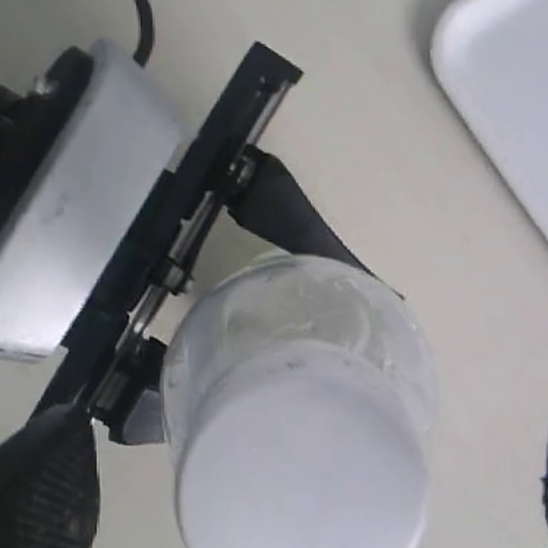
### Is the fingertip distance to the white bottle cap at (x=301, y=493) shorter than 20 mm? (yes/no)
yes

